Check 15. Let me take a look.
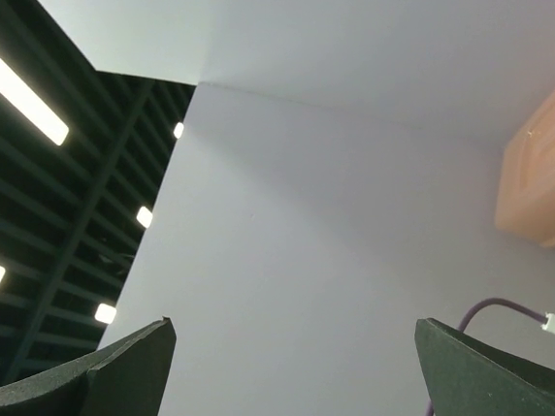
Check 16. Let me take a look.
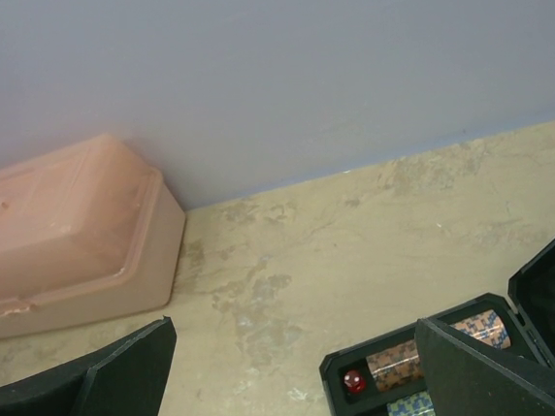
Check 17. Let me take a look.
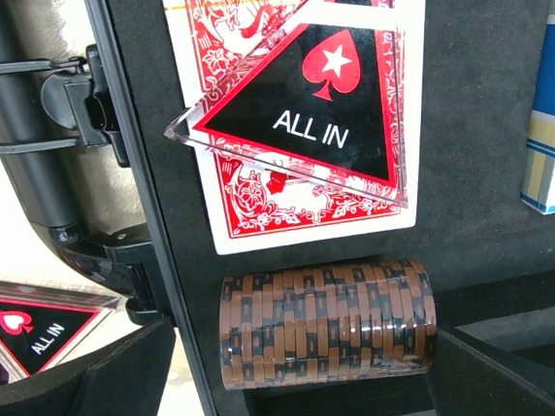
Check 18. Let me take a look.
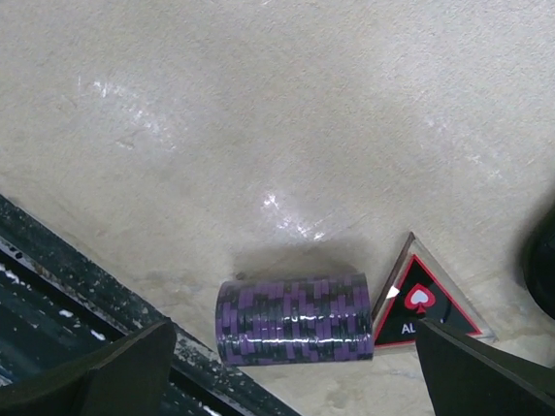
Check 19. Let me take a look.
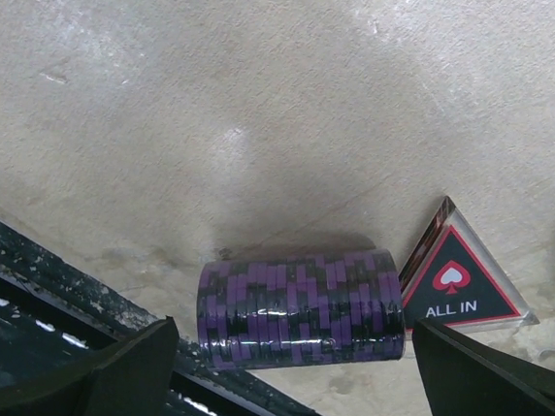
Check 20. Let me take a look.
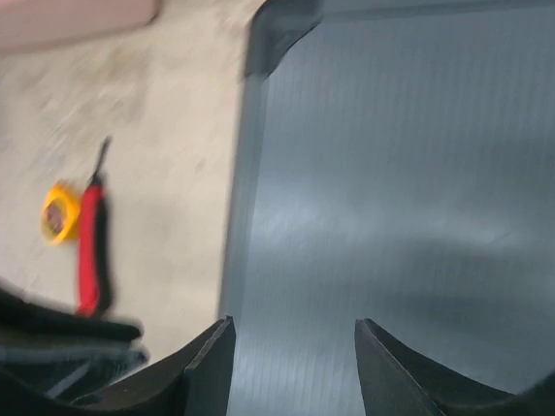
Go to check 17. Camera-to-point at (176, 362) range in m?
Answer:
0.23
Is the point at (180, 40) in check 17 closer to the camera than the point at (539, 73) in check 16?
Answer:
yep
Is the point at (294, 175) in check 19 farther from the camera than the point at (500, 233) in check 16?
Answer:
nope
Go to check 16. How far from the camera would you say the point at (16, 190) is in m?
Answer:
0.64
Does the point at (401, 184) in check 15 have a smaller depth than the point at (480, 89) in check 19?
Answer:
nope
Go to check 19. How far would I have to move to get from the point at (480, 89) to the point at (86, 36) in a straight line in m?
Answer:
0.12
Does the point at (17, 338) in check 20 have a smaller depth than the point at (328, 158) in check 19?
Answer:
nope
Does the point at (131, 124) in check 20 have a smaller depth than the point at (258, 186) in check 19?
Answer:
nope
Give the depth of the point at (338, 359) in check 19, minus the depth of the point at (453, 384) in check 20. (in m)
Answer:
0.06
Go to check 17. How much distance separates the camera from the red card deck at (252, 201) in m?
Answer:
0.13
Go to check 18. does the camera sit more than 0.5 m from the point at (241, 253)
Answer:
nope
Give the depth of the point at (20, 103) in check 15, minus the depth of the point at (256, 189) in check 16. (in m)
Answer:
1.64
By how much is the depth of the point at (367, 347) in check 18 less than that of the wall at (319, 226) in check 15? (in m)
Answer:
0.70
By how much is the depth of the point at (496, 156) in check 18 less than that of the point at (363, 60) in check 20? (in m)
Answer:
0.03
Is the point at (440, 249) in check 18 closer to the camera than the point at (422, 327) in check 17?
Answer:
nope
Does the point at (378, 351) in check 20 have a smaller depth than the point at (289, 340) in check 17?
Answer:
yep
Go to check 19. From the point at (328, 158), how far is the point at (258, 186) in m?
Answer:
0.03
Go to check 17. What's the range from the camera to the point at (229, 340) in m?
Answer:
0.13
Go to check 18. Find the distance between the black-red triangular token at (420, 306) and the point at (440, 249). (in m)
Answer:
0.03
